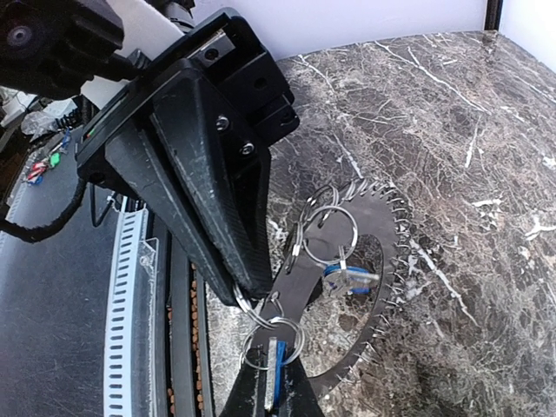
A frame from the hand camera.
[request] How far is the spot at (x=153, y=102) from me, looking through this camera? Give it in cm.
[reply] Close to 10.0 centimetres.
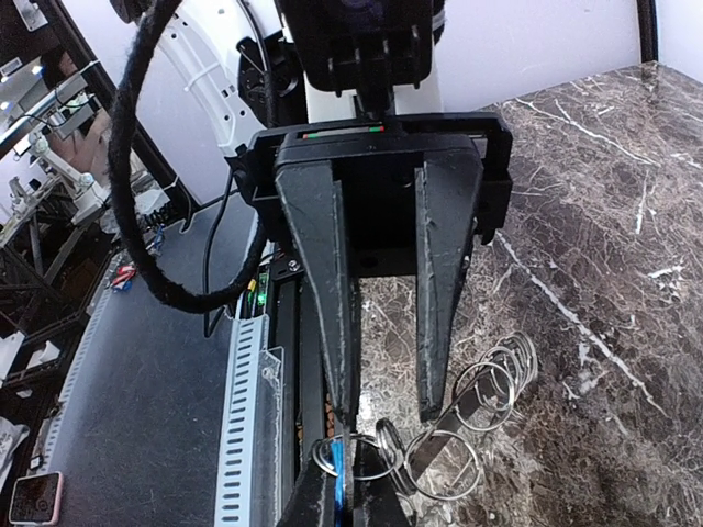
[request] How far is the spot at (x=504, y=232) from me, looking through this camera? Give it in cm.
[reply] Close to 36.8 centimetres.
